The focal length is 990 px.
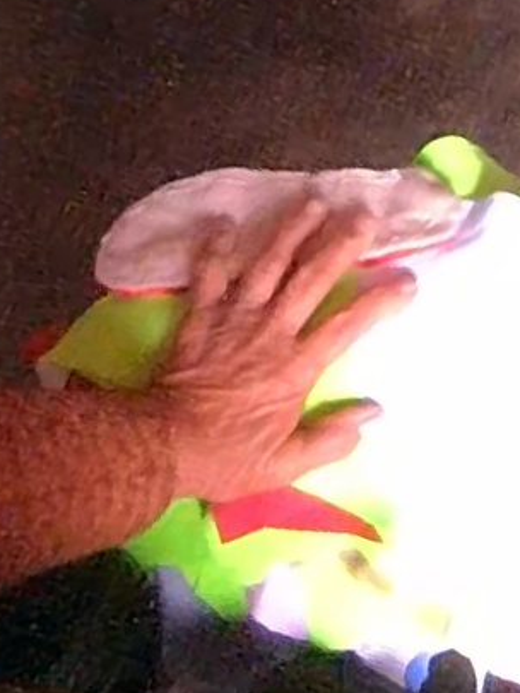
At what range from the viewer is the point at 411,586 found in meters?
0.49

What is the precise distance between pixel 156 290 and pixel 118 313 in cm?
2.4

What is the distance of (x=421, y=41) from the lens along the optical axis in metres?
1.37

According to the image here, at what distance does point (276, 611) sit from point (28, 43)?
121.5cm

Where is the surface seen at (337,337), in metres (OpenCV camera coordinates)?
(0.038, -0.004, 0.482)

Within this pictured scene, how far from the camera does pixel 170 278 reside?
0.55 m

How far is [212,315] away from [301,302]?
0.157ft

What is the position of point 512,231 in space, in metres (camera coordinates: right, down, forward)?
(0.128, -0.058, 0.493)

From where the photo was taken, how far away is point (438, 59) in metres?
1.35

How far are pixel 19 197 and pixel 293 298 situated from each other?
1133mm

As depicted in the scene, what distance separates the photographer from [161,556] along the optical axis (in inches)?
21.44

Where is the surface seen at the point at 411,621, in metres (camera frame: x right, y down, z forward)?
(0.078, 0.141, 0.497)

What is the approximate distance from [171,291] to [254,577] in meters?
0.16

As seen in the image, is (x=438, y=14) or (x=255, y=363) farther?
(x=438, y=14)

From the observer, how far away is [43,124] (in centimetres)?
152.7

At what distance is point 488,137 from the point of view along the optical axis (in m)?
1.26

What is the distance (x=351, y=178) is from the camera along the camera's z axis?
21.03 inches

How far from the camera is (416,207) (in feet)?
1.66

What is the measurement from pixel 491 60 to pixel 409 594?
100.1 cm
